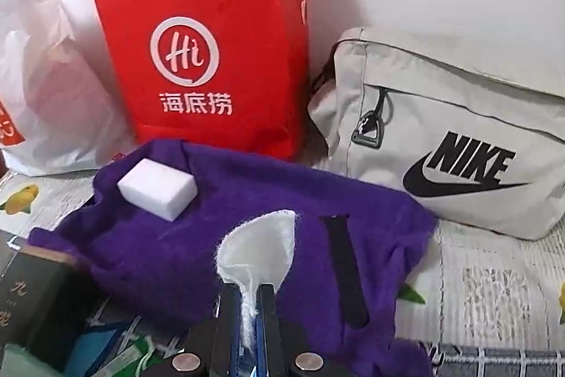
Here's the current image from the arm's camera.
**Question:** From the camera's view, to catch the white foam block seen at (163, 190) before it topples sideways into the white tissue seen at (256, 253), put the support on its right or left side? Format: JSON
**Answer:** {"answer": "right"}

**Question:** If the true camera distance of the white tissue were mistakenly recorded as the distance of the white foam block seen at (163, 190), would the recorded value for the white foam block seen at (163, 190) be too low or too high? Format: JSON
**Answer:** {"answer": "too low"}

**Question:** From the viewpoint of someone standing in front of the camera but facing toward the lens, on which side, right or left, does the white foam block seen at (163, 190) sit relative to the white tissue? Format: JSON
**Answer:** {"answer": "right"}

